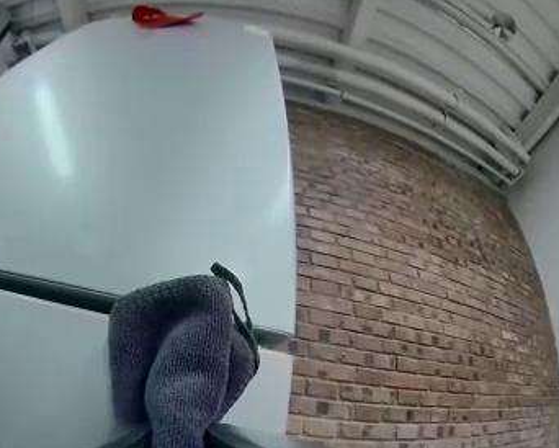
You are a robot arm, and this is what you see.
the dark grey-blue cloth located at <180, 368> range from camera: 8.1 centimeters.
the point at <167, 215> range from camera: 16.2 centimeters.
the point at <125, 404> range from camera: 7.4 centimeters.
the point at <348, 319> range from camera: 86.1 centimeters.
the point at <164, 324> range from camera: 9.2 centimeters.
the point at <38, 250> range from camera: 10.8 centimeters.
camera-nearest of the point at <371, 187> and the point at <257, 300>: The point at <257, 300>.
